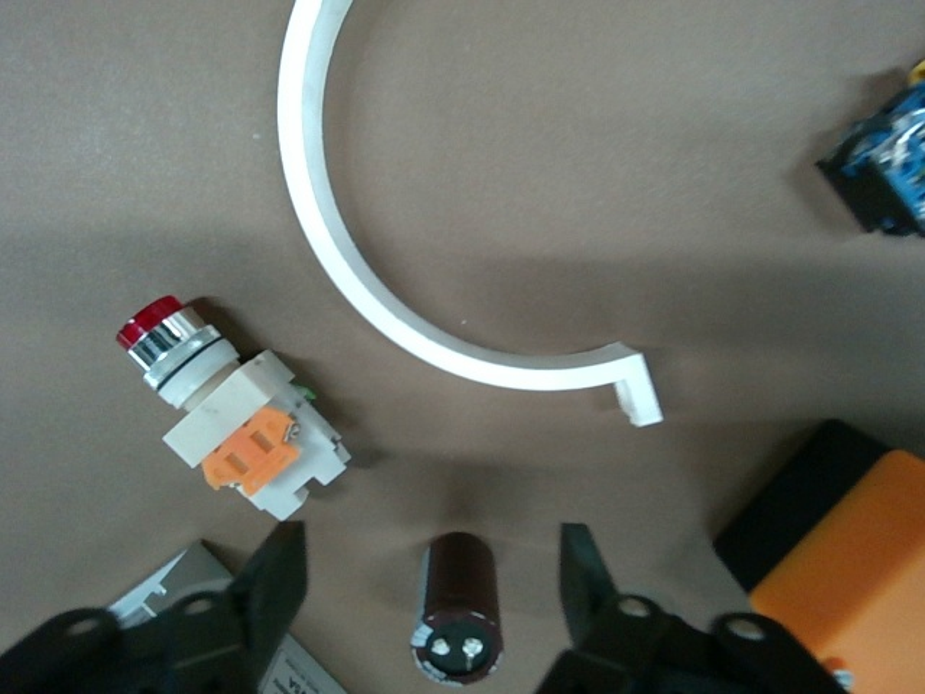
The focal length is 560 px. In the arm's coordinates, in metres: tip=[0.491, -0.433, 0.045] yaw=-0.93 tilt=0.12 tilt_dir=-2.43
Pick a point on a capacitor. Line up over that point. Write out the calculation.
Capacitor: at (461, 606)
Where the gripper would land: (439, 486)
Offset right in the image ≈ 0.008 m
Offset up in the image ≈ -0.022 m
Image right, in the arm's axes = (cos(yaw), sin(yaw)) = (cos(-0.93), sin(-0.93)) = (0.598, -0.802)
Image up, in the arm's axes = (-sin(yaw), cos(yaw)) = (0.802, 0.598)
Move = offset right · image right + offset up · image up = 0.008 · (0.598, -0.802) + (-0.022) · (0.802, 0.598) = (-0.013, -0.020) m
Target = tip + move = (0.491, -0.433) + (-0.013, -0.020) = (0.478, -0.453) m
Length of the move = √((-0.013)² + (-0.020)²) = 0.024 m
Lined up before moving (within 0.02 m)? 0.024 ≥ 0.02, so no
